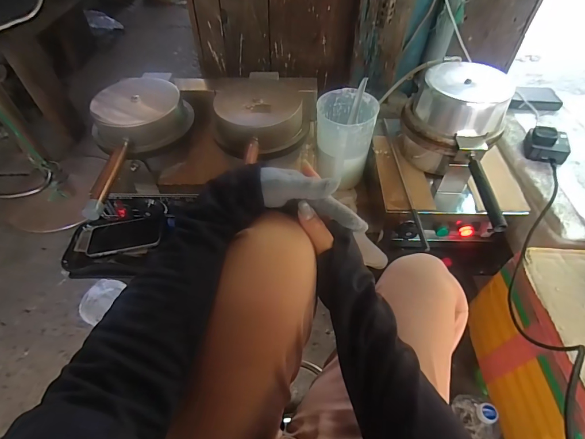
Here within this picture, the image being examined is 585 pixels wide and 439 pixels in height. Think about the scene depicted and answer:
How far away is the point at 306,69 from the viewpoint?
1.102m

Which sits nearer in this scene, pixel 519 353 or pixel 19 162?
pixel 519 353

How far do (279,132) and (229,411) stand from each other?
46.2cm

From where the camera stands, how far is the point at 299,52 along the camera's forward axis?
3.484 ft

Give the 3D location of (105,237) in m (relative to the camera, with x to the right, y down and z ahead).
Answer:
(-0.450, 0.042, 0.802)

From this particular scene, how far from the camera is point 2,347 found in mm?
841

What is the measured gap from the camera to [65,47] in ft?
5.427

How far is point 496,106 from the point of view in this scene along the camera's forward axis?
1.970 feet

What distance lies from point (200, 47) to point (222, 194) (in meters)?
0.901

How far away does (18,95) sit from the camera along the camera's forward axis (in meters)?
1.520

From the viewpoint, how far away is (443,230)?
0.691 metres

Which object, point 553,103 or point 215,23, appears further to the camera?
point 215,23

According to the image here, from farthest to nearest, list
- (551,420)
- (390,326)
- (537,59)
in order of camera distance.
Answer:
(537,59), (551,420), (390,326)

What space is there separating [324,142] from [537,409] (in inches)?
23.85

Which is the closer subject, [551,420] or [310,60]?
[551,420]

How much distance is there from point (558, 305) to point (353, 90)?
573 mm

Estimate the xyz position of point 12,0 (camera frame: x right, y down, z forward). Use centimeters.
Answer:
(-88.6, -69.4, 105.6)

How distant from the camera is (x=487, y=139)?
2.026ft

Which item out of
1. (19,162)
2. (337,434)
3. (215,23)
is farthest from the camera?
(19,162)

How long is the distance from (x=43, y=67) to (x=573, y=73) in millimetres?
2530

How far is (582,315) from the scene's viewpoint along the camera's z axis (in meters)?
0.509

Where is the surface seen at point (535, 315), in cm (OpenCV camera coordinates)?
(38.7, 15.3, 53.0)

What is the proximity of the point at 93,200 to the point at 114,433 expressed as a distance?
1.329 feet
